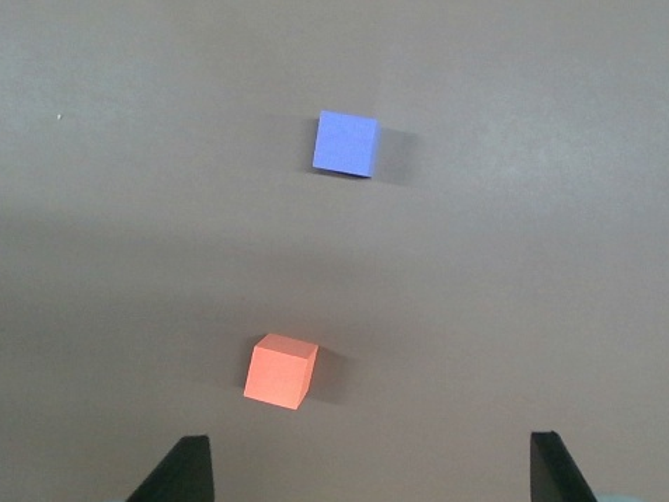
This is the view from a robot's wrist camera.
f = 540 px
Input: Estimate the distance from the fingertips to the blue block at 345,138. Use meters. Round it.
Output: 0.44 meters from the fingertips.
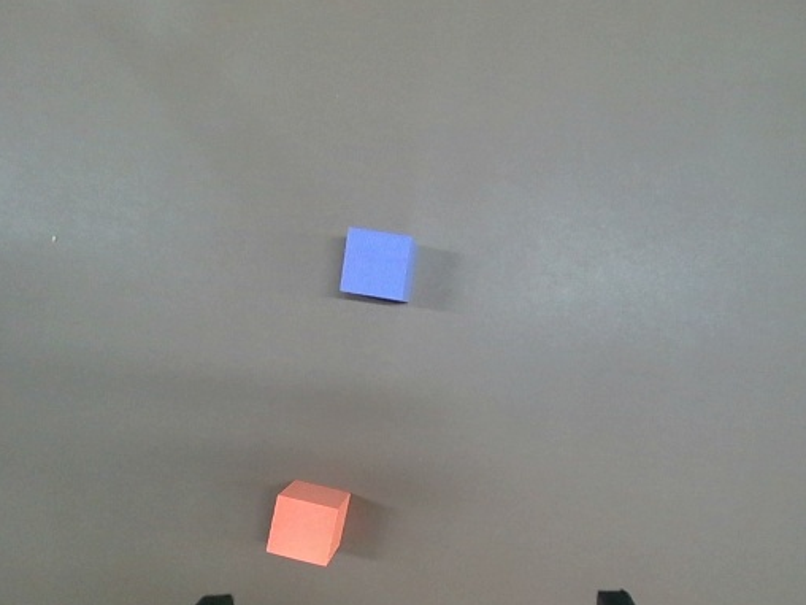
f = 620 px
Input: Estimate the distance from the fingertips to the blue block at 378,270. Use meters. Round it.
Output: 0.44 meters from the fingertips.
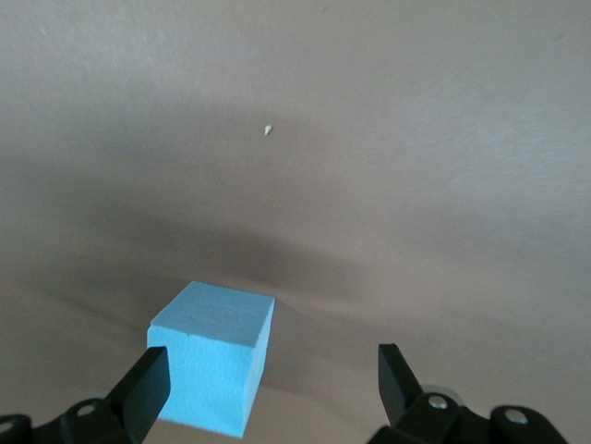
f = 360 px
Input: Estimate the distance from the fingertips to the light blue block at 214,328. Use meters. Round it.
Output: 0.04 meters from the fingertips.
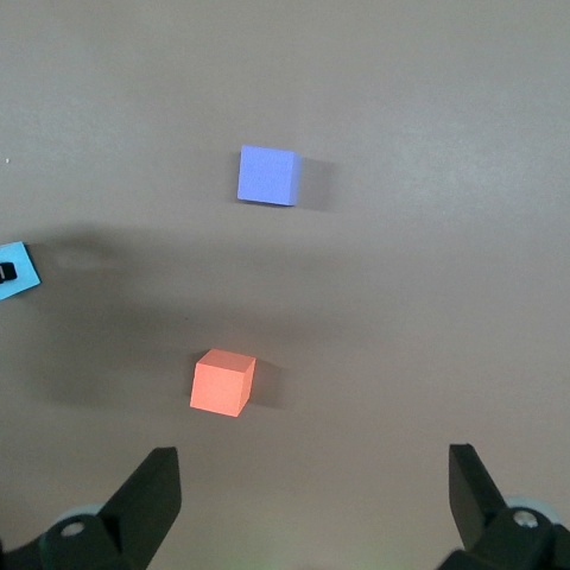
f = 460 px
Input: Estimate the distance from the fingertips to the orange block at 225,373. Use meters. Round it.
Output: 0.43 meters from the fingertips.
